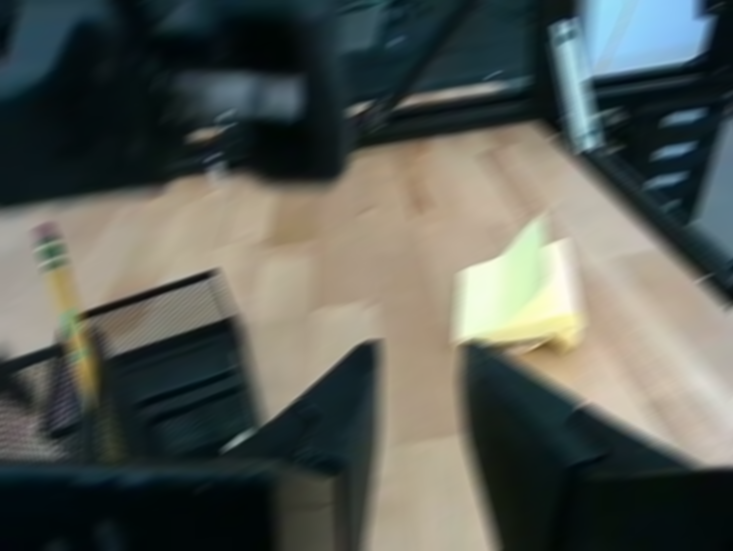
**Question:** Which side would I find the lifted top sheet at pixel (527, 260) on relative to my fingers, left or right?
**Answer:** right

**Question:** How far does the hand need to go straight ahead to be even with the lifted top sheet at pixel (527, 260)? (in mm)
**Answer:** approx. 215 millimetres

